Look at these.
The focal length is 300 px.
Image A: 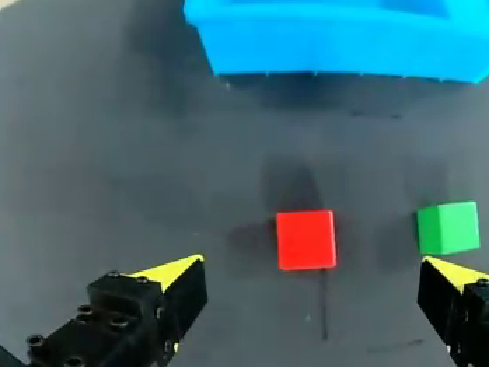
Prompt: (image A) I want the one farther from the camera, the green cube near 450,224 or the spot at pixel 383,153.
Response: spot at pixel 383,153

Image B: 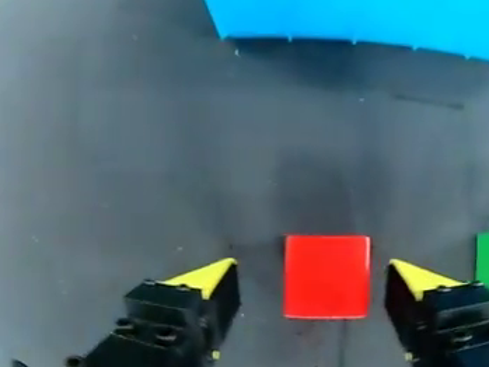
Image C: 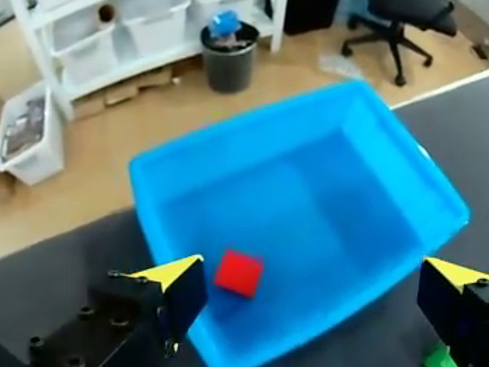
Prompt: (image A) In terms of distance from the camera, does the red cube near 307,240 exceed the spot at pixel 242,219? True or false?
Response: False

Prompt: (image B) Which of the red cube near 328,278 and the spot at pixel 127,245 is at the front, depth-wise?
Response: red cube near 328,278

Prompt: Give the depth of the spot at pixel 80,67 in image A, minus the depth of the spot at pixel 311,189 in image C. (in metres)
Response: -0.061

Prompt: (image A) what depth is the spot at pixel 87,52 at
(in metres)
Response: 0.225

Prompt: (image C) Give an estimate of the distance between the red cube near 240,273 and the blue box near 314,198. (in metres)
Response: 0.108

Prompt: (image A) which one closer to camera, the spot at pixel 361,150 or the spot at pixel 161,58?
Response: spot at pixel 361,150

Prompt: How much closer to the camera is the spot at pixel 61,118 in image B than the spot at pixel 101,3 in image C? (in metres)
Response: 0.736

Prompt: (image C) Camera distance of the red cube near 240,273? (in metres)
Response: 0.219

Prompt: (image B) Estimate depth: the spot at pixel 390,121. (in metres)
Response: 0.126

